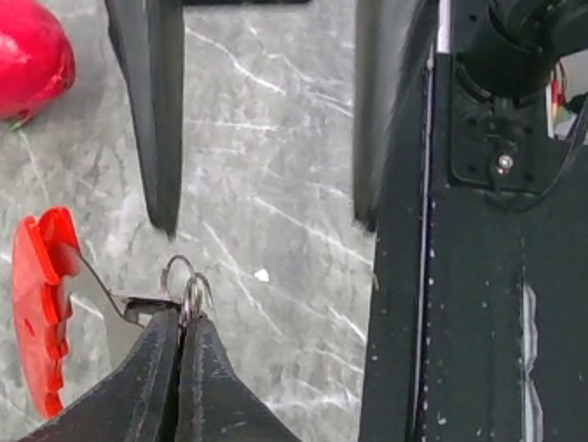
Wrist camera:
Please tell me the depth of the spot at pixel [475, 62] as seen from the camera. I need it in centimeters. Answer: 51.8 cm
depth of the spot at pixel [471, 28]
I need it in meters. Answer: 0.554 m
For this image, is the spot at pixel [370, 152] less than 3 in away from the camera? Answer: Nope
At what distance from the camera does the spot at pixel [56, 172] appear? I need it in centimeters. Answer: 47.1 cm
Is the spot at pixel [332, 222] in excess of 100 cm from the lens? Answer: Nope
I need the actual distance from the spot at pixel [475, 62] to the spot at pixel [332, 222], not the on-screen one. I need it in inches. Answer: 6.4 in
